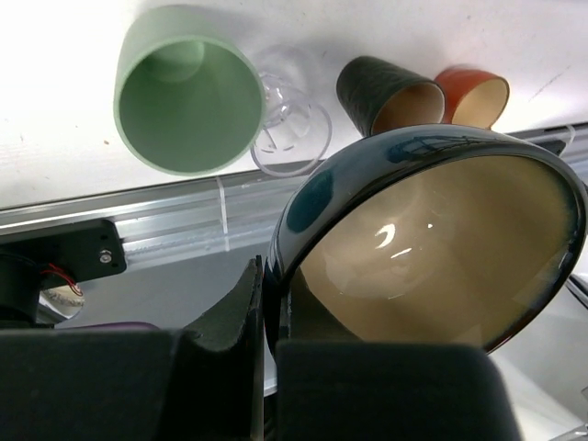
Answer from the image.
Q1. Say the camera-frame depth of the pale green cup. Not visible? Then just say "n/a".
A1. ~25.1 cm.

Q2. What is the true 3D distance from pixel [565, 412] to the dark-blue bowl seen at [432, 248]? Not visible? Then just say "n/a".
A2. ~103.8 cm.

